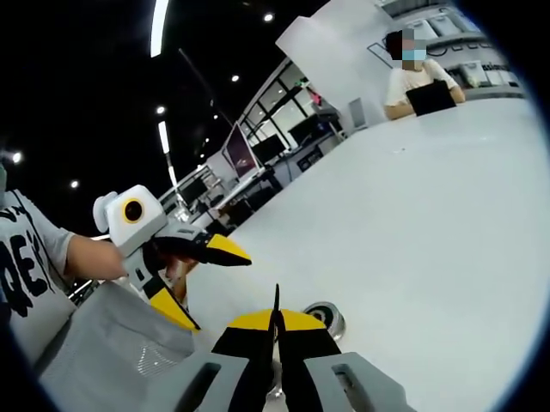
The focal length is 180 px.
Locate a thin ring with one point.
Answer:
(277, 296)

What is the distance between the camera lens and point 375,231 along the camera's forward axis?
0.211 meters

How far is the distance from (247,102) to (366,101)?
8.922ft

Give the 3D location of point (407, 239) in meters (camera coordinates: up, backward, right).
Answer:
(-0.023, -0.163, 0.146)

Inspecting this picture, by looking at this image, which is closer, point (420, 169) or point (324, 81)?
point (420, 169)

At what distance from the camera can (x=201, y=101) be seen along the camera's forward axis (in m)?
2.478

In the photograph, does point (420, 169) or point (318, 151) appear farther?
point (318, 151)

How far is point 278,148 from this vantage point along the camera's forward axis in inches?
105.74

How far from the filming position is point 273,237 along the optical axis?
394 mm

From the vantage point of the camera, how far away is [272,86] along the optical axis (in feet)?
10.052

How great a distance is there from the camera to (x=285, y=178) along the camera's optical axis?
2.143 metres

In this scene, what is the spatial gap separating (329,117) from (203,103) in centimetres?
218.6

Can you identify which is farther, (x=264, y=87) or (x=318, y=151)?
(x=264, y=87)

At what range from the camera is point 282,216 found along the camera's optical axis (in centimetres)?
47.2

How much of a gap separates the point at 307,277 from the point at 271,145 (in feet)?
8.844

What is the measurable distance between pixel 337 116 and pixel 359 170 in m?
2.099

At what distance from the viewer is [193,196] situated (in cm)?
330.0

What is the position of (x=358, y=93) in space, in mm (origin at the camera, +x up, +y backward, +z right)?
(1544, -1654, 1004)
